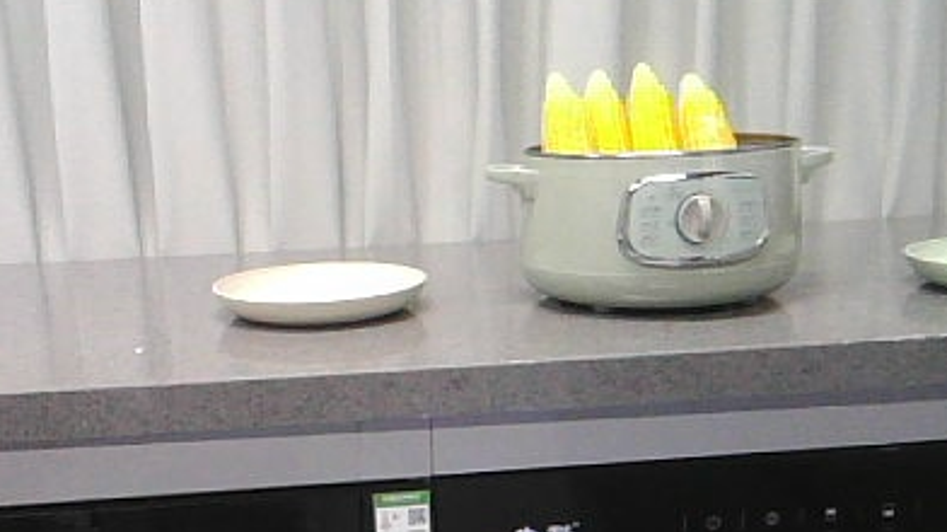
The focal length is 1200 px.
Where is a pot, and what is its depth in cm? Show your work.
Pixel: (648, 228)
Endpoints: (522, 233), (799, 214)
Apparent span = √((799 - 522)² + (233 - 214)²) = 278 px
Physical span ≈ 23.3 cm
Distance from the camera = focal length × physical span / apparent span = 1200 × 23.3 / 278 = 100.6 cm
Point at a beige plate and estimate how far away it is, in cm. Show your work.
Pixel: (332, 288)
Endpoints: (224, 300), (421, 285)
Apparent span = √((421 - 224)² + (300 - 285)²) = 198 px
Physical span ≈ 17.7 cm
Distance from the camera = focal length × physical span / apparent span = 1200 × 17.7 / 198 = 107.3 cm
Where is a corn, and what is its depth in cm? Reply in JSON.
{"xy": [653, 124], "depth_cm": 108.3}
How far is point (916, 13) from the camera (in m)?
1.44
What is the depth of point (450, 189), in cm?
149.1
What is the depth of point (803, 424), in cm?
92.3
